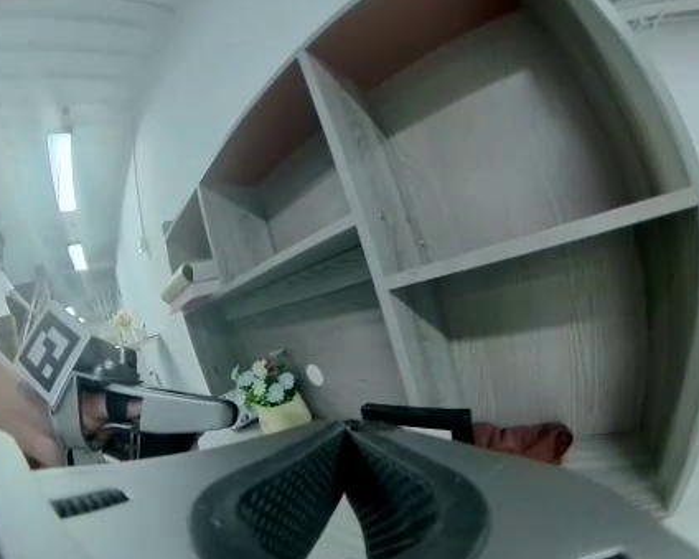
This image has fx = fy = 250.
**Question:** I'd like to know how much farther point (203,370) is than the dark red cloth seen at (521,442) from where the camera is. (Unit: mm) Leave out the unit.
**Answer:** 368

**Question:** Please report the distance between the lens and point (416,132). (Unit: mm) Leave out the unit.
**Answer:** 303

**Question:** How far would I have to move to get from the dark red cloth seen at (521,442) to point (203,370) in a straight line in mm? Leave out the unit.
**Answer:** 737

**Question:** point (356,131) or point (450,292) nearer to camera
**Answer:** point (356,131)

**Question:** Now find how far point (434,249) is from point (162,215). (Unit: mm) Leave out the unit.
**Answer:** 1276

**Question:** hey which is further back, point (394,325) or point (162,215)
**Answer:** point (162,215)

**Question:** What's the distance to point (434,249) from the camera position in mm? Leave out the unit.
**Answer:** 317

